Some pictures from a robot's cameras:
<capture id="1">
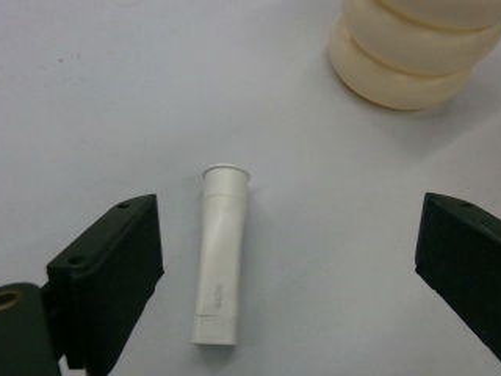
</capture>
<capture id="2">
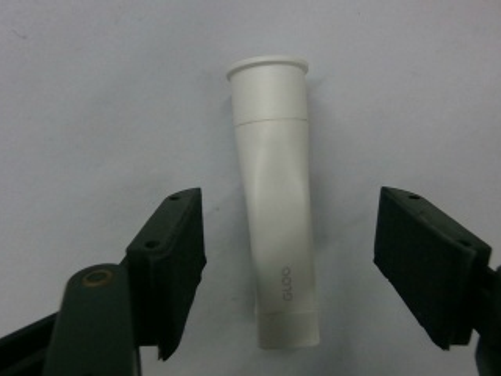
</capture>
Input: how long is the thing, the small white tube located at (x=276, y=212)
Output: 3.7 in
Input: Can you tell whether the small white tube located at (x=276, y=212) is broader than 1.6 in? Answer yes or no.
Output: no
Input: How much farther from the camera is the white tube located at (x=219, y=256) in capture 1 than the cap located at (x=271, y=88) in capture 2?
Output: 2.4 in
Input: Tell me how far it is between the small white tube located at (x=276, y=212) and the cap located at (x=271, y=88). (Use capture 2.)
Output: 1.5 in
